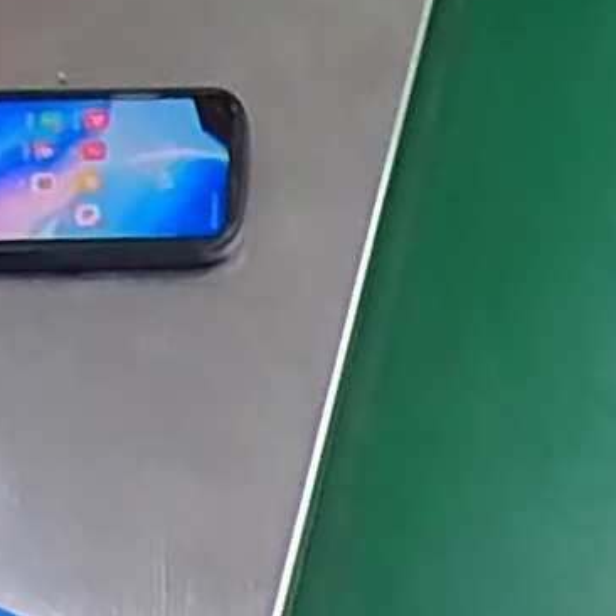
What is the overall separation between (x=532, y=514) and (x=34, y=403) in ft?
0.616

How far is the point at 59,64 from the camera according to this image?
1.784ft

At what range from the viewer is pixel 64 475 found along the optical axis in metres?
0.450

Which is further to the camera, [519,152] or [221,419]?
[519,152]

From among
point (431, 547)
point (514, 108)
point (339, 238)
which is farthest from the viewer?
point (514, 108)

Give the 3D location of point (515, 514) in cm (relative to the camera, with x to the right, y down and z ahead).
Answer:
(7.5, 7.5, 44.2)

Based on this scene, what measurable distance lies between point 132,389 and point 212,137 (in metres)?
0.108

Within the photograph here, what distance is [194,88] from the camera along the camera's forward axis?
0.518 m

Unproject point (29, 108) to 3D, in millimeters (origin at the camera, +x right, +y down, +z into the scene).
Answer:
(-111, -79, 509)

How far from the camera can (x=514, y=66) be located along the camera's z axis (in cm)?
55.9

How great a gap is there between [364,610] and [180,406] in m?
0.101

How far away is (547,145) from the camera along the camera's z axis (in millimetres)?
533

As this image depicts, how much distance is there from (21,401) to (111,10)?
192mm

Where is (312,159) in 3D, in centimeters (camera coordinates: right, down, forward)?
(0.2, -6.0, 51.3)

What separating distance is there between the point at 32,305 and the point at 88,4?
152 mm

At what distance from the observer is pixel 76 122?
508mm

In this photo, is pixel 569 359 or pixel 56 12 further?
pixel 56 12

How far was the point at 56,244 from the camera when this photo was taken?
48.0cm

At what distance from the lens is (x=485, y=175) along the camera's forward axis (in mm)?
529

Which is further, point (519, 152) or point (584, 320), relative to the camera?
point (519, 152)

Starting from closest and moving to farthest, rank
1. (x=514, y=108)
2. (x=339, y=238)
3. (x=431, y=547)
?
(x=431, y=547) < (x=339, y=238) < (x=514, y=108)

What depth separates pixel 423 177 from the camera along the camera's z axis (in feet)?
1.766

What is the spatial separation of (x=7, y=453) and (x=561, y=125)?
0.878 feet
